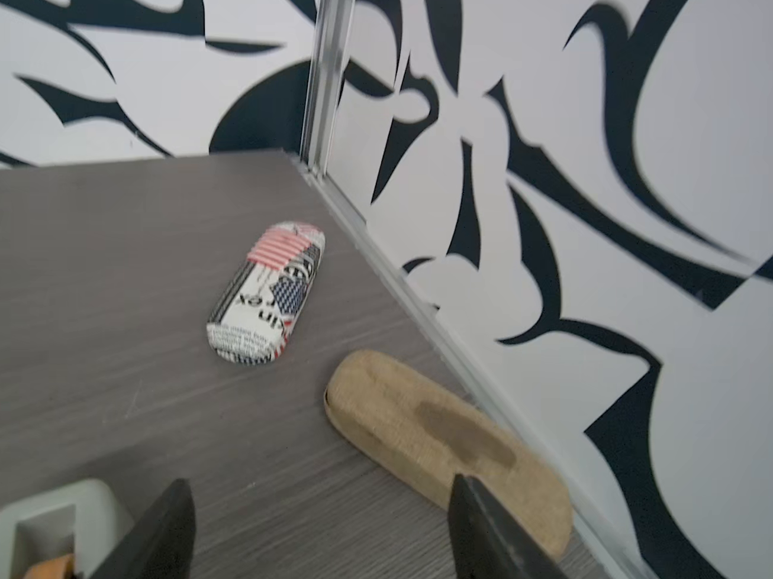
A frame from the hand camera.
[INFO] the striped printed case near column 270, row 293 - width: 6cm
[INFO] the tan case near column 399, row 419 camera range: 25cm
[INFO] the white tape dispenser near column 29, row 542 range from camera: 17cm
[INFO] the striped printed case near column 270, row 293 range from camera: 31cm
